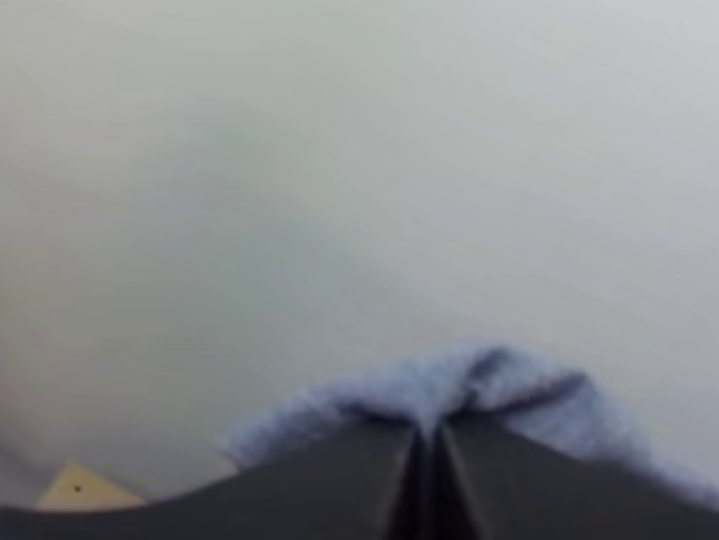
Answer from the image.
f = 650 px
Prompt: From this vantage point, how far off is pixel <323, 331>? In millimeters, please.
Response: 564 mm

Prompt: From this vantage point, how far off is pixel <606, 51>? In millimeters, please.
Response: 414 mm

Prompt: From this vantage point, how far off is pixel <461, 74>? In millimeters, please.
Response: 442 mm

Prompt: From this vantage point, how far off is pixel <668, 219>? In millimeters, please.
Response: 462 mm

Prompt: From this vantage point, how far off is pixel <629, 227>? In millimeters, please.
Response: 471 mm

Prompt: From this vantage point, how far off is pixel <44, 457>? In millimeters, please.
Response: 720 mm

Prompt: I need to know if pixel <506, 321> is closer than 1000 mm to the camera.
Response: yes

